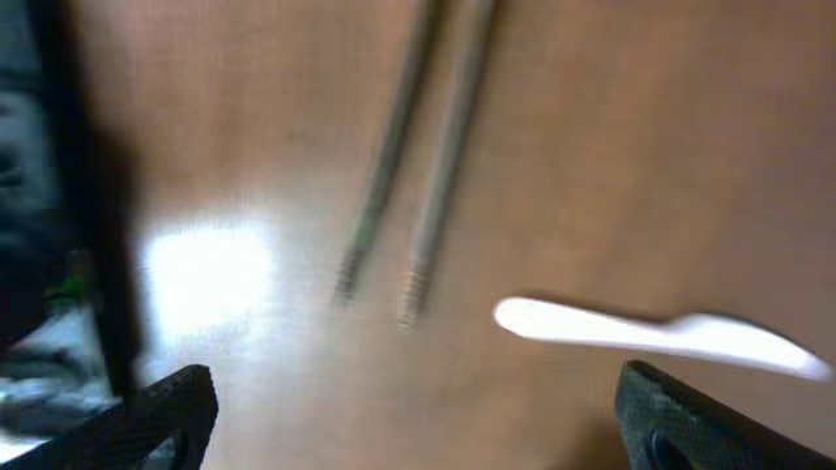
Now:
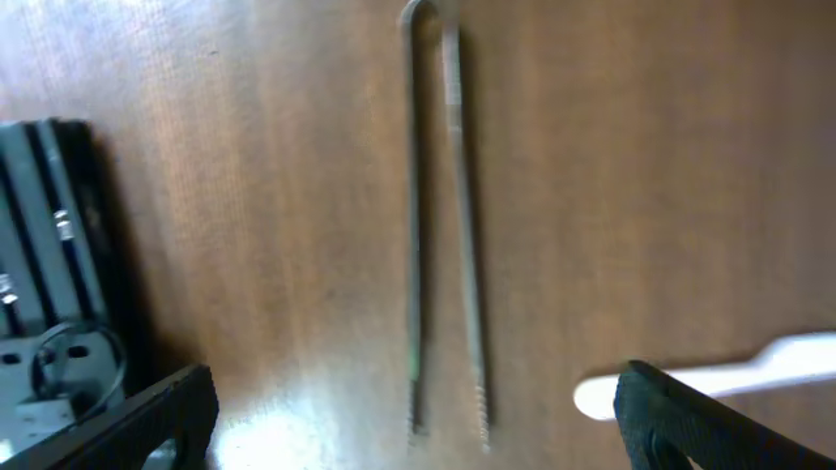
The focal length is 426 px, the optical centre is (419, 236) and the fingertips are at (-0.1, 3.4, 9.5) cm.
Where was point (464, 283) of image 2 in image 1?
[432, 168]
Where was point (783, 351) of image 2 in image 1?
[701, 327]
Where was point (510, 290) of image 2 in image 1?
[476, 191]
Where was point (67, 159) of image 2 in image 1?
out of view
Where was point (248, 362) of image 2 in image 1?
[188, 178]
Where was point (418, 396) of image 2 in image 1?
[356, 263]
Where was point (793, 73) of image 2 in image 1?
out of view
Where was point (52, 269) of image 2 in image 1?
out of view
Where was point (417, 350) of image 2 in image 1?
[366, 222]
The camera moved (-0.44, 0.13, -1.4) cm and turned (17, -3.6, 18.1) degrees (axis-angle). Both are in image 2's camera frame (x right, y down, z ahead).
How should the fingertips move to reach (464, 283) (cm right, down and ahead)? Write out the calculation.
Same point in image 1: (432, 168)
Lens distortion: small
Corrected for the turn = (432, 168) rotated by (-17, 3.6, -18.1) degrees = (457, 288)
Disparity in x = 457 - 464 = -7 px, too small to triangulate
Depth ≈ 22.2 cm
Right of the camera = (x - centre x) * depth / focal length = (464 - 419) * 22.2 / 426 = 2.3 cm
Down from the camera = (y - centre y) * depth / focal length = (283 - 236) * 22.2 / 426 = 2.4 cm
Offset = (right, down, depth) - fingertips = (2.3, 2.4, 22.2) - (-0.1, 3.4, 9.5) = (2.4, -1.0, 12.7) cm
Between the fingers? no
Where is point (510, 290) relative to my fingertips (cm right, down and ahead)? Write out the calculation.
Same point in image 1: (476, 191)
Lens distortion: small
Corrected for the turn = (476, 191) rotated by (-17, 3.6, -18.1) degrees = (507, 296)
Disparity in y = 296 - 290 = 6 px, too small to triangulate
Depth ≈ 22.2 cm
Right of the camera = (x - centre x) * depth / focal length = (510 - 419) * 22.2 / 426 = 4.7 cm
Down from the camera = (y - centre y) * depth / focal length = (290 - 236) * 22.2 / 426 = 2.8 cm
Offset = (right, down, depth) - fingertips = (4.7, 2.8, 22.2) - (-0.1, 3.4, 9.5) = (4.8, -0.6, 12.7) cm
Between the fingers? no
